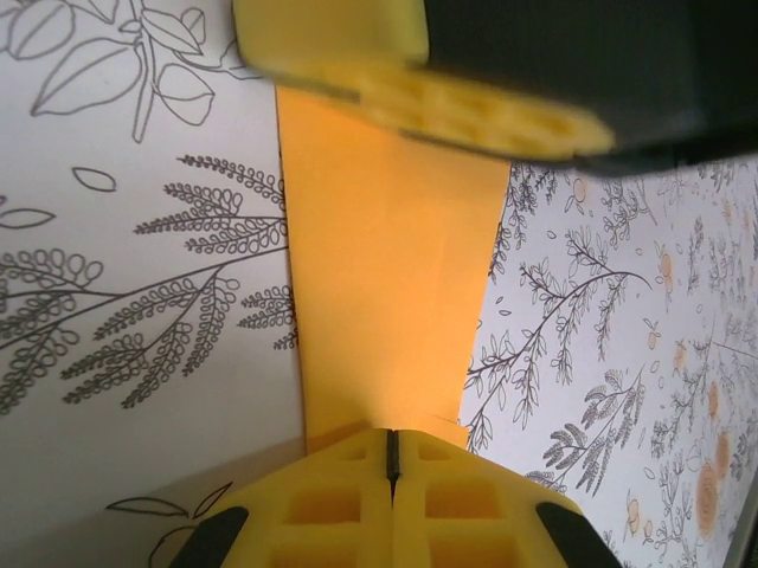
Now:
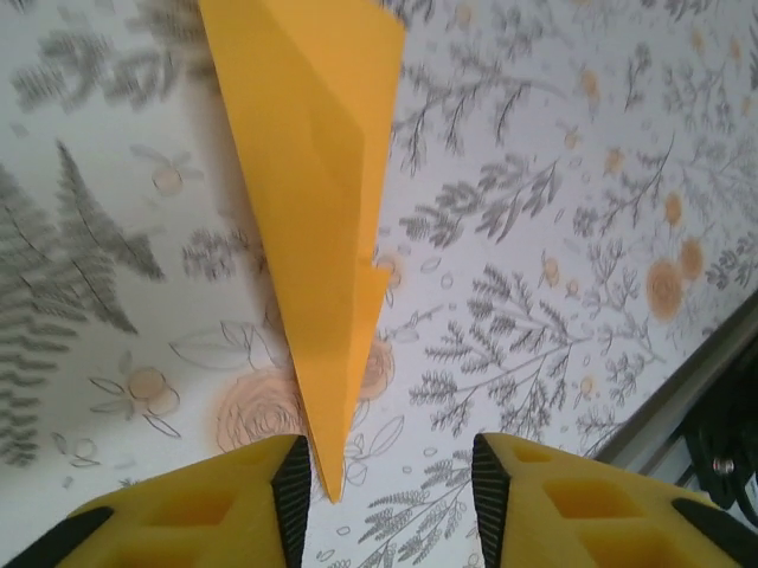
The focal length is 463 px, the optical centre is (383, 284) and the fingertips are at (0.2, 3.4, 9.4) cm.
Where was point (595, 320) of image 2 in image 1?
[663, 562]
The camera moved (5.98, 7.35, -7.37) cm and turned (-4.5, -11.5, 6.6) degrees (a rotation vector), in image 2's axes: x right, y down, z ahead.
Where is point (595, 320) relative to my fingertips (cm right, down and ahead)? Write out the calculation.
Same point in image 1: (663, 562)
Lens distortion: small
Corrected for the turn = (663, 562) rotated by (4.5, 11.5, -6.6) degrees = (826, 513)
Disparity in x = 826 − 595 = 231 px
Pixels from centre = 826 − 383 = 443 px
Depth = (focal length × move right − pixels from centre × move ahead) / disparity = (463 × 5.98 − 443 × (-7.37)) / 231 = (2768.74 − (-3264.91)) / 231 = 6033.65 / 231 = 26.1 cm
Right of the camera = (x − centre x) × depth / focal length = (595 − 383) × 26.1 / 463 = 12.0 cm
Down from the camera = (y − centre y) × depth / focal length = (320 − 284) × 26.1 / 463 = 2.0 cm
From the fingertips = (right, down, depth) − fingertips = (12.0, 2.0, 26.1) − (0.2, 3.4, 9.4) = (11.8, -1.4, 16.7) cm
Would closing now pinch that exact spot? no
